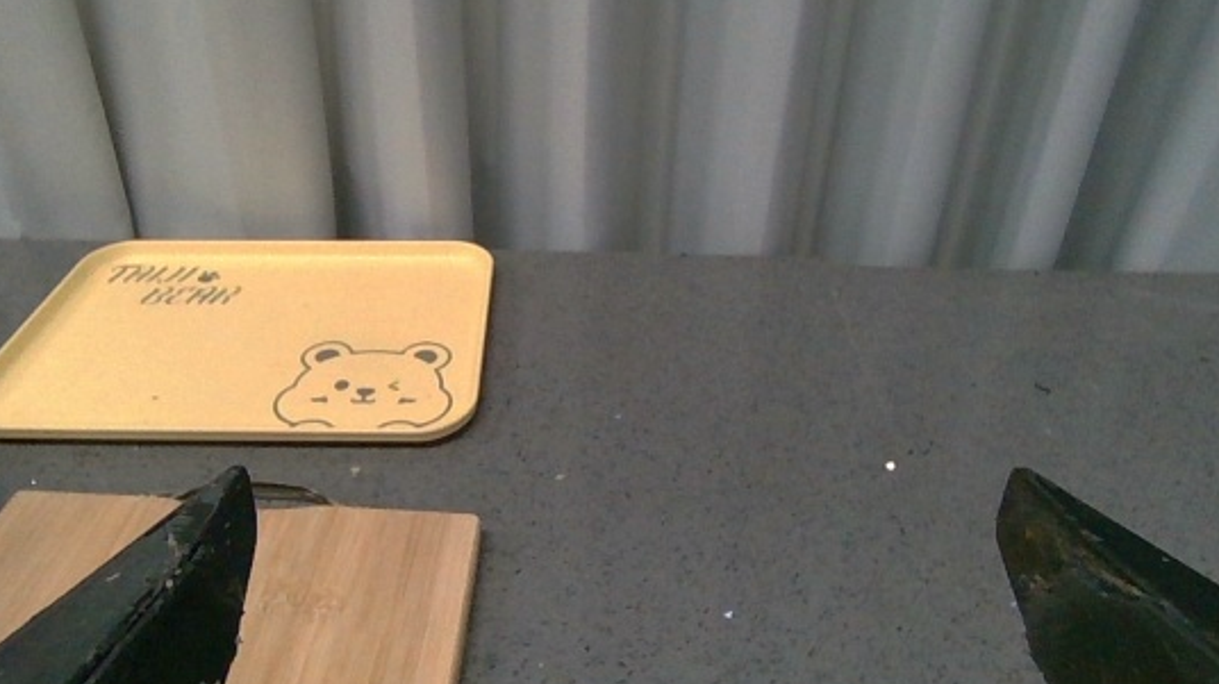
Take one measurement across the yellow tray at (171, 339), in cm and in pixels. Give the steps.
Real size ≈ 31.6 cm
Edge pixels: (7, 340), (483, 340)
Apparent size = 483 - 7 = 476 px
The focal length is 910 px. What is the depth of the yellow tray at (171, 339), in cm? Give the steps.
Depth = focal length × real size / apparent size = 910 × 31.6 / 476 = 60.4 cm
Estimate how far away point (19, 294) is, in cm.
68.0
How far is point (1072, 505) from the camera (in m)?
0.090
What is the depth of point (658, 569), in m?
0.439
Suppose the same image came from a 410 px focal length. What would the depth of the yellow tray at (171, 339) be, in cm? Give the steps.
Depth = focal length × real size / apparent size = 410 × 31.6 / 476 = 27.2 cm
